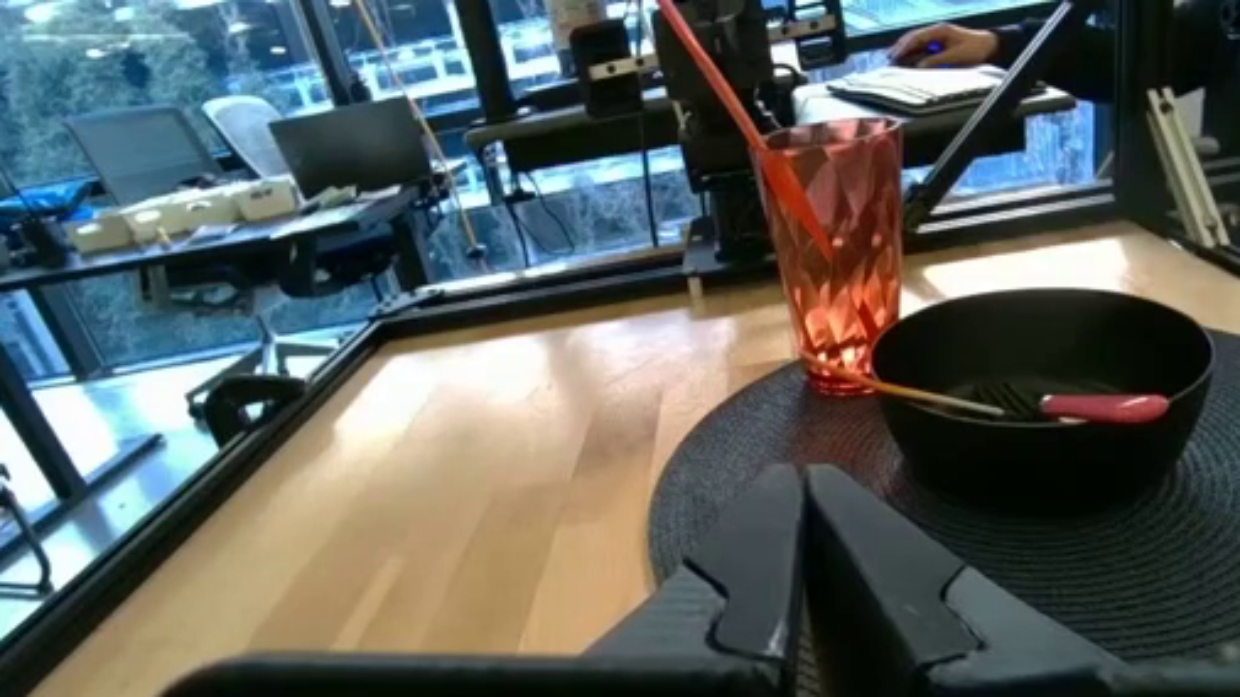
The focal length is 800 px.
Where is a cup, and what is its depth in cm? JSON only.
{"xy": [845, 153], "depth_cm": 45.5}
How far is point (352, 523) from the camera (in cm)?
48.4
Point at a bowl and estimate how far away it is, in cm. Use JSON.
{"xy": [1034, 339], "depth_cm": 47.4}
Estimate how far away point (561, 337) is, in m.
0.742
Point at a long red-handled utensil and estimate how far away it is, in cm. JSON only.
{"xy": [779, 173], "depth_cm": 46.8}
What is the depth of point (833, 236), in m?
0.475
